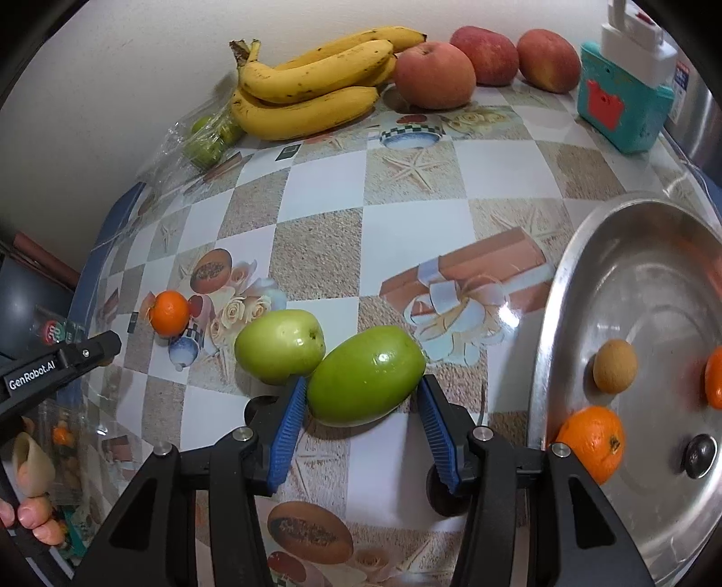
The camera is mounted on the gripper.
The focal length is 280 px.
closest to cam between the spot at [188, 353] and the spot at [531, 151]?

spot at [531, 151]

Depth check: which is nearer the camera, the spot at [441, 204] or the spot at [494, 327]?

spot at [494, 327]

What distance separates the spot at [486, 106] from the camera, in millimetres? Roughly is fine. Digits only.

180

